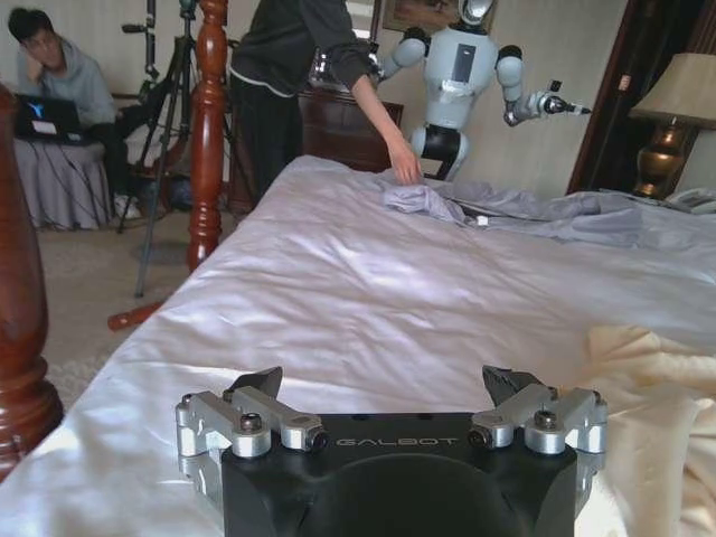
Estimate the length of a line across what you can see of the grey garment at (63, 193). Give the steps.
True size: about 43.5 cm
Endpoints: (63, 145), (63, 228)
Size in the image = 228 - 145 = 83 px
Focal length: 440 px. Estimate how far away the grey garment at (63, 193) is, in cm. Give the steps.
Depth = focal length * true size / size in the image = 440 * 43.5 / 83 = 230.6 cm
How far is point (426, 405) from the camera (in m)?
0.42
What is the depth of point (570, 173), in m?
3.71
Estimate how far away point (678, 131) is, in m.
2.32
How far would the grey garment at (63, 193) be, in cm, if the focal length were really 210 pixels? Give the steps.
Depth = focal length * true size / size in the image = 210 * 43.5 / 83 = 110.1 cm
